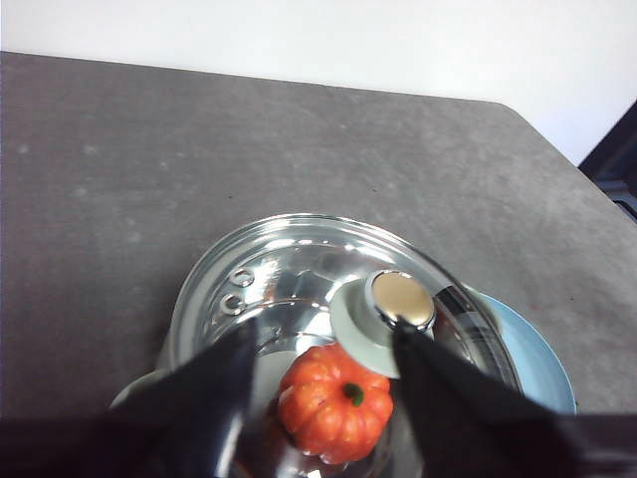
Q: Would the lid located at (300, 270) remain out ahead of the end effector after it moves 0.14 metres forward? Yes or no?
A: yes
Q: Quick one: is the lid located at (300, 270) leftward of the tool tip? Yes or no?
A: yes
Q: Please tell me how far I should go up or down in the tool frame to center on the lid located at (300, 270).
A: down 0.078 metres
